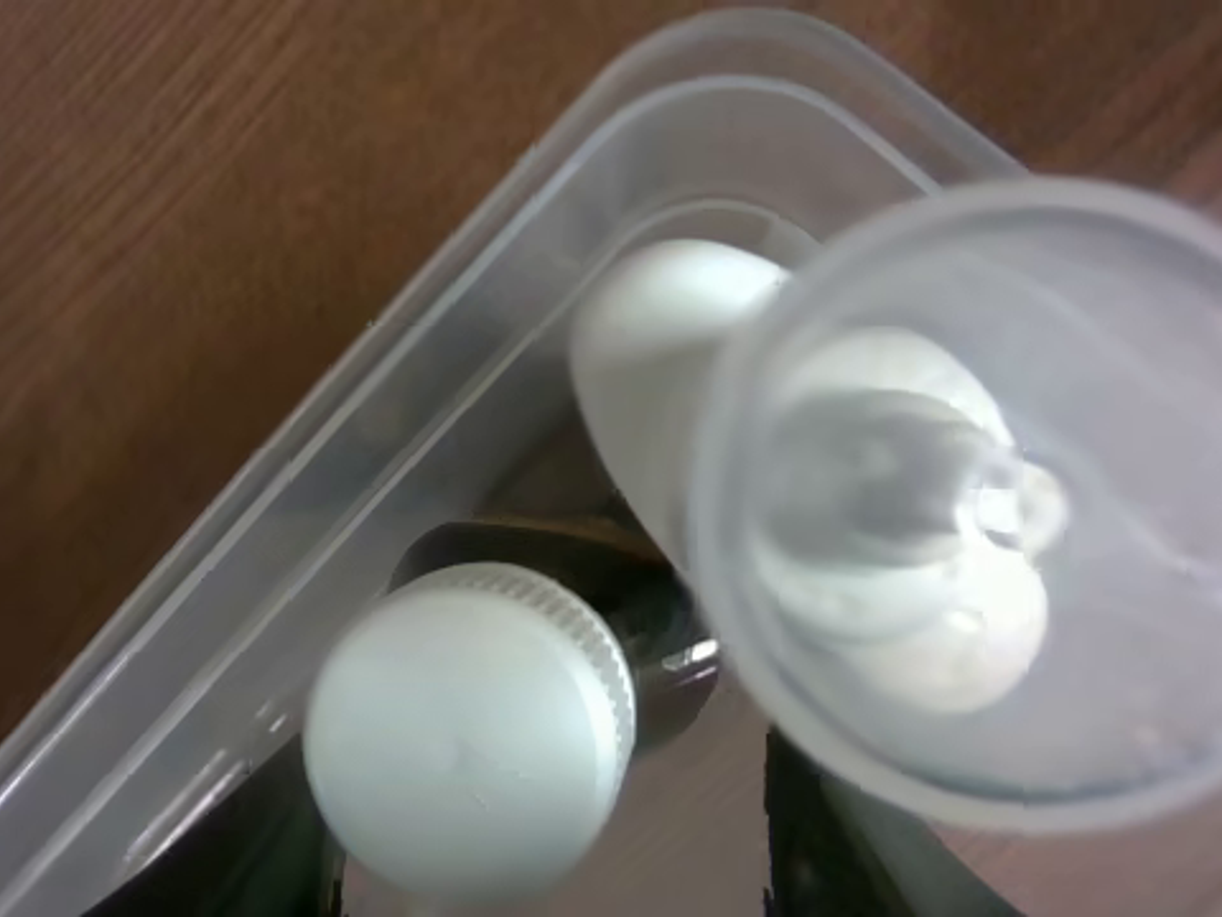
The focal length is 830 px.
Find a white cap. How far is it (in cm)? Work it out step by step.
Pixel: (469, 729)
Edges: (306, 732), (632, 732)
Size in pixels = 632 - 306 = 326 px
Real size: about 2.7 cm
Distance = focal length * real size / size in pixels = 830 * 2.7 / 326 = 6.9 cm
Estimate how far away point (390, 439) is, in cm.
19.7
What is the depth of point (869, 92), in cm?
17.8
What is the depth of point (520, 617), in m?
0.069
